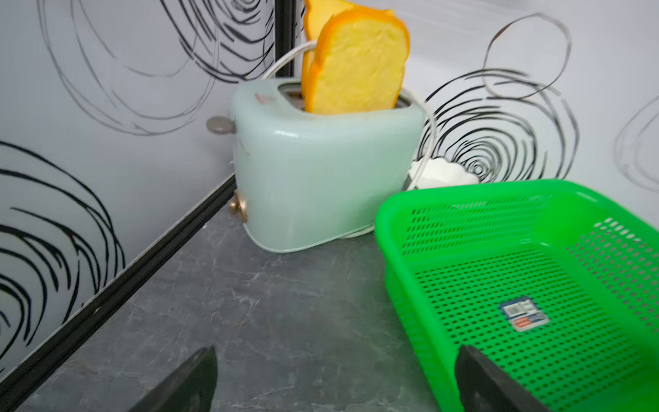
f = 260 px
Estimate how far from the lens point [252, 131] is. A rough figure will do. ~0.23 m
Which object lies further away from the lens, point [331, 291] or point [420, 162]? point [420, 162]
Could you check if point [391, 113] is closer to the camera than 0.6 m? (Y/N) Y
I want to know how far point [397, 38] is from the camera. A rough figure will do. ~0.24 m
